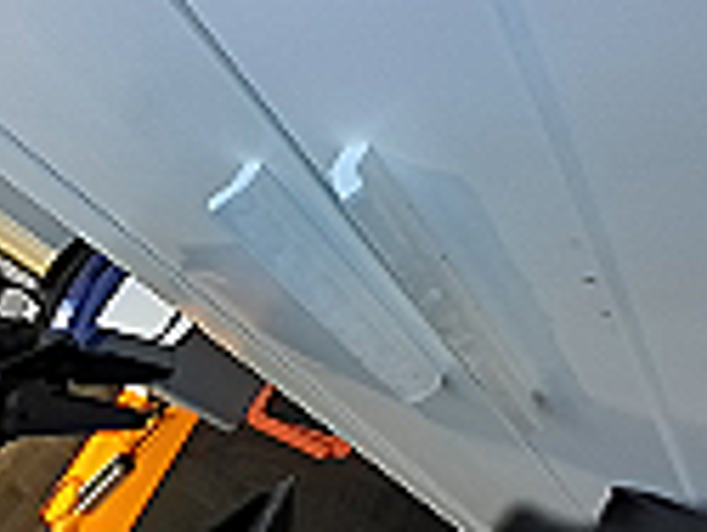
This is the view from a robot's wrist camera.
[request] The spot at pixel column 557, row 189 is less than 0.34 meters from camera, true? Yes or no?
[reply] Yes.
[request] I want to know how far the spot at pixel column 319, row 297 is from the camera. Tell me briefly.
[reply] About 0.266 meters from the camera.
[request] How far is the spot at pixel column 263, row 399 from me, looking through this camera? Tell me briefly.
[reply] 1.685 meters.
[request] Would you say the spot at pixel column 268, row 183 lies more than 0.5 meters from where the camera is? Yes or no?
[reply] No.
[request] Is the spot at pixel column 296, row 257 nearer than 0.2 meters to the camera or not? Yes or no?
[reply] No.
